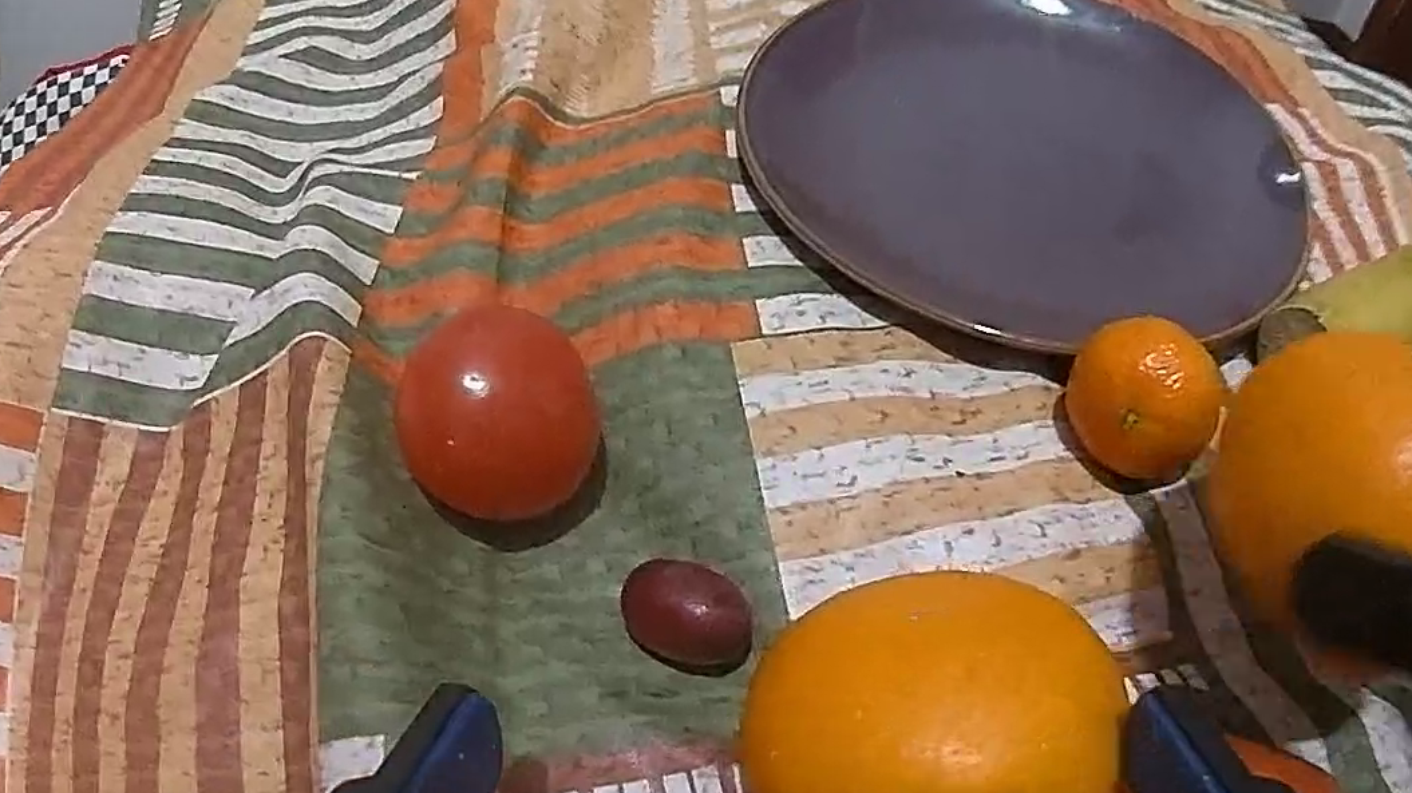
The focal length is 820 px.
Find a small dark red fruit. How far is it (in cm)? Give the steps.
Location: (687, 615)
Endpoints: (621, 609), (755, 626)
Size in pixels = √((755 - 621)² + (626 - 609)²) = 135 px
Physical size ≈ 2.7 cm
Distance = focal length × physical size / size in pixels = 820 × 2.7 / 135 = 16.4 cm
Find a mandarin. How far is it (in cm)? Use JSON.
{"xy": [1142, 415], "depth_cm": 17.0}
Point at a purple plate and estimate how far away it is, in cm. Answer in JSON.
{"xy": [1028, 167], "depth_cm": 25.5}
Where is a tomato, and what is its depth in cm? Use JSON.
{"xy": [499, 415], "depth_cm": 15.9}
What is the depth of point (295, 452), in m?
0.160
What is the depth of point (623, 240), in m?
0.222
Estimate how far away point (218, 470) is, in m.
0.167
